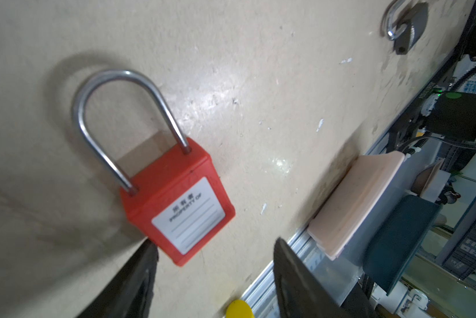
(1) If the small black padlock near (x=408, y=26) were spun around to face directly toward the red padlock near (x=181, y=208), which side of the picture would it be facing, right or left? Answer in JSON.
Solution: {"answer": "left"}
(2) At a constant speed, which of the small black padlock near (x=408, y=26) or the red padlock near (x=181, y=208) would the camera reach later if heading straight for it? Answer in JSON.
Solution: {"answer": "the small black padlock"}
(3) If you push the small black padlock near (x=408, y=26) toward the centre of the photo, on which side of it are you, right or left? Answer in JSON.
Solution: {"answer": "right"}
